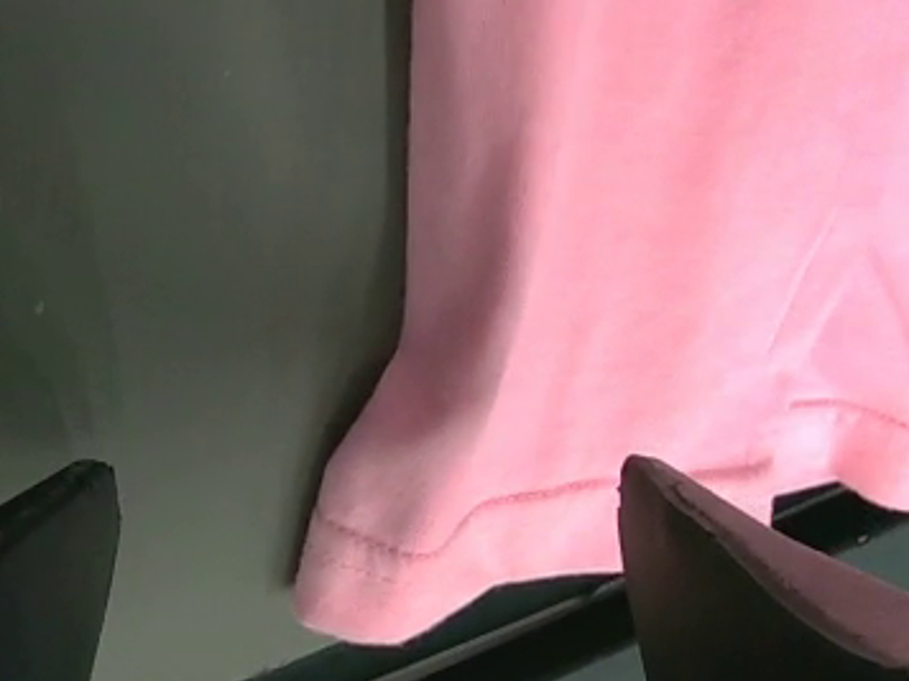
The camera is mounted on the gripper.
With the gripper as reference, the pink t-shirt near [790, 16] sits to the right.
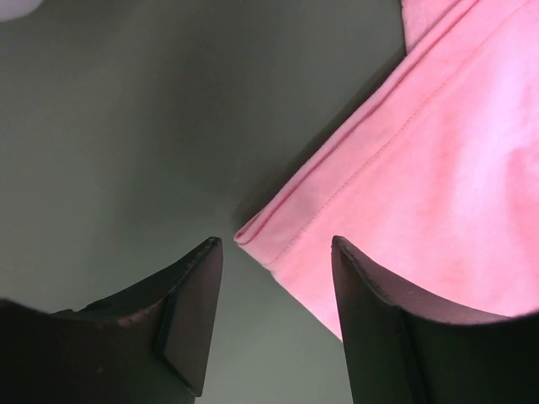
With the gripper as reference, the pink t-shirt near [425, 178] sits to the right.
